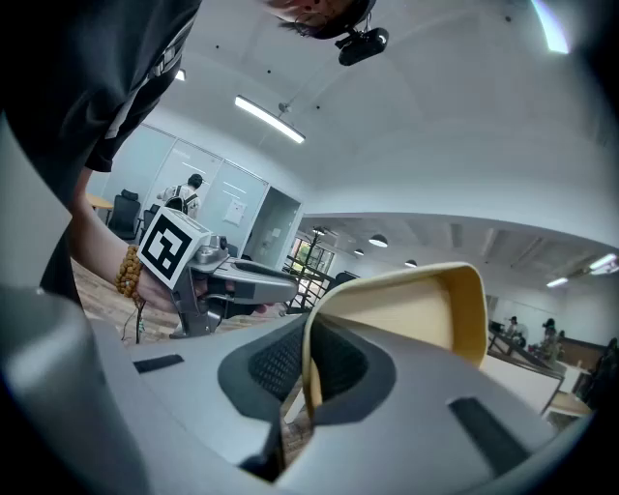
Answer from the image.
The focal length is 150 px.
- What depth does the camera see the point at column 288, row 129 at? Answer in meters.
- Its depth is about 1.63 metres.
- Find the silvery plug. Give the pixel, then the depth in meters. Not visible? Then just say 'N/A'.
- N/A
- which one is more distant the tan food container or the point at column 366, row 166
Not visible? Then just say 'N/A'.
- The farther one is the point at column 366, row 166.
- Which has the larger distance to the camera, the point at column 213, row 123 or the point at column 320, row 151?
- The point at column 320, row 151 is further.
